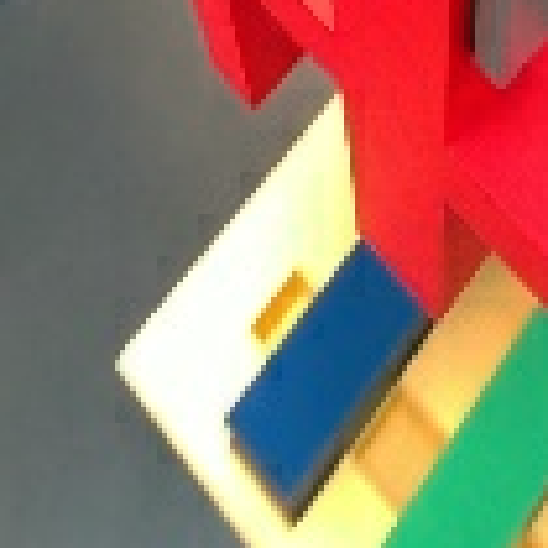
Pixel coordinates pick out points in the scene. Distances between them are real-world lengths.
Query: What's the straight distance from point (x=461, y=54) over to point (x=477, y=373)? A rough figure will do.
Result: 24 centimeters
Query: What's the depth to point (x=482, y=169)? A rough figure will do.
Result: 15 centimeters
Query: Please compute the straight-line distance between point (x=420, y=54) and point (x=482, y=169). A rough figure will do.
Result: 2 centimeters
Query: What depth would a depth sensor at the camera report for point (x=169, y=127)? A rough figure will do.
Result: 48 centimeters
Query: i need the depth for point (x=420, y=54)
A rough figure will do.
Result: 14 centimeters
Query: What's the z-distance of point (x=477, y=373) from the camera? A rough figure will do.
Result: 36 centimeters
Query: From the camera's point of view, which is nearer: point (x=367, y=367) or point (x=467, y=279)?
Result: point (x=467, y=279)
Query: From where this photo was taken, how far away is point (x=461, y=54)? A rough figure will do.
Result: 14 centimeters
